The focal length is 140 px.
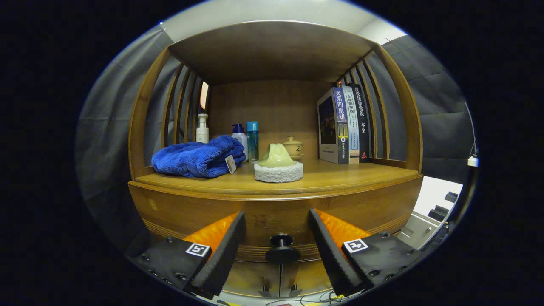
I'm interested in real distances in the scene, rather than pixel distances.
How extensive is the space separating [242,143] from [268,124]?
0.15 meters

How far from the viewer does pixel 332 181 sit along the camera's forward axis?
0.18m

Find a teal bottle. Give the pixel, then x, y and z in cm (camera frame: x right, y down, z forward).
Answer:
(252, 140), at (-7.2, -6.5, 44.1)

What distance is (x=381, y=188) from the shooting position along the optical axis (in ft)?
0.50

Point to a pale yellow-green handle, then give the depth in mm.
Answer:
(278, 162), 199 mm

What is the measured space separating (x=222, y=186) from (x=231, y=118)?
437 mm

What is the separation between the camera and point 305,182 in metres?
0.19

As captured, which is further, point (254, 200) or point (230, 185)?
point (230, 185)

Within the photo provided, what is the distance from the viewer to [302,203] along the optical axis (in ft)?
0.49

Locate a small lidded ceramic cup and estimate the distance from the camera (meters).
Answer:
[293, 148], 0.429 meters

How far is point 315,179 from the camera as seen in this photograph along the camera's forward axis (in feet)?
0.65

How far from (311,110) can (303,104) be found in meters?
0.04

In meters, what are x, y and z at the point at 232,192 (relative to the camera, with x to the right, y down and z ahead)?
(-0.051, 0.047, 0.157)

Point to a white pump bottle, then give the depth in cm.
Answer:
[202, 128], 41.9 cm

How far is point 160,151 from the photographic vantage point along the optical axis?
0.743 feet

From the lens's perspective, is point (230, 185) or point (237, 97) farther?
point (237, 97)

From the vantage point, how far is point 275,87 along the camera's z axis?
0.51 metres

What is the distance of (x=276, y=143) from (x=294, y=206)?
40.4 cm

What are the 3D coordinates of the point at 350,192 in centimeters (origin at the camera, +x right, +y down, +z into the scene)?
(9.5, 4.9, 15.2)

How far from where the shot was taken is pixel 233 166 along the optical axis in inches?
11.24

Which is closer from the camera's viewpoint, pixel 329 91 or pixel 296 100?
pixel 329 91

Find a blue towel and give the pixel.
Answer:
(197, 157)
